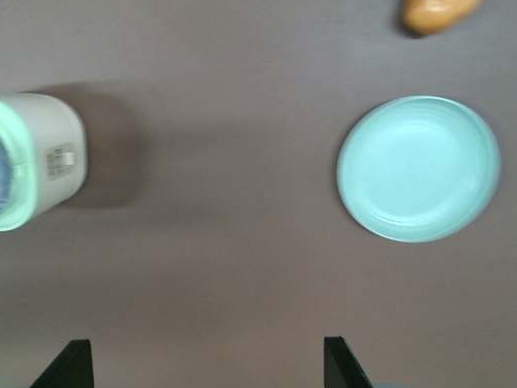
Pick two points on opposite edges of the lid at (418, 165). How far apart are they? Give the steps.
Physical size ≈ 19.9 cm
Endpoints: (418, 96), (418, 241)
Size in the image = 241 − 96 = 145 px
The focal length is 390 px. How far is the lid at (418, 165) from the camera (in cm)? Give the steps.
Distance from the camera = focal length × physical size ÷ size in the image = 390 × 19.9 ÷ 145 = 53.5 cm
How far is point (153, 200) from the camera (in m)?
0.609
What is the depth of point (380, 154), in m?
0.534
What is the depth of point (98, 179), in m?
0.612
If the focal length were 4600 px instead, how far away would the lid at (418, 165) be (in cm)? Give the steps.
Distance from the camera = focal length × physical size ÷ size in the image = 4600 × 19.9 ÷ 145 = 631.3 cm
